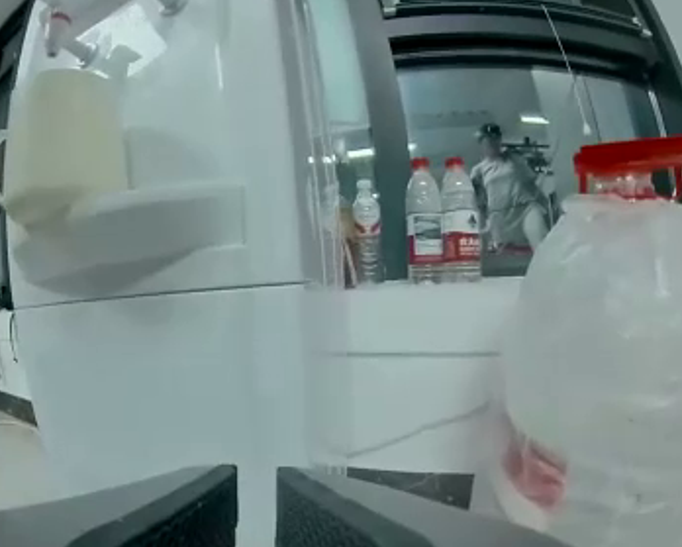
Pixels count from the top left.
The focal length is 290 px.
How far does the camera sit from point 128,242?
~14.2 cm

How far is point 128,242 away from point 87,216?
~2.8 cm

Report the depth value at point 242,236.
~15.2 cm

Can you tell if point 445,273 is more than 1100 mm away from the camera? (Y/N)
N

